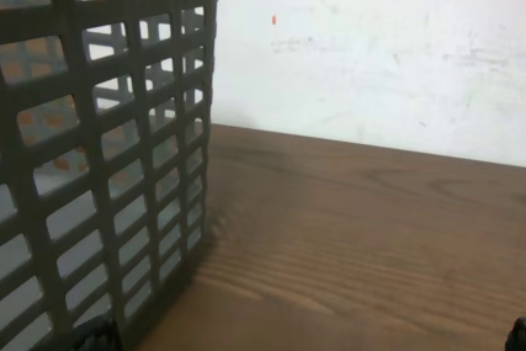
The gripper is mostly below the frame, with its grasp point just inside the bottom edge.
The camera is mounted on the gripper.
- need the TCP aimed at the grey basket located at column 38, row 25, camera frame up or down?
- Up
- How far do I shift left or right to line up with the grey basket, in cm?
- Left: 9.5 centimeters
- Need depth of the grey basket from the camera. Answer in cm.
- Around 13.9 centimeters
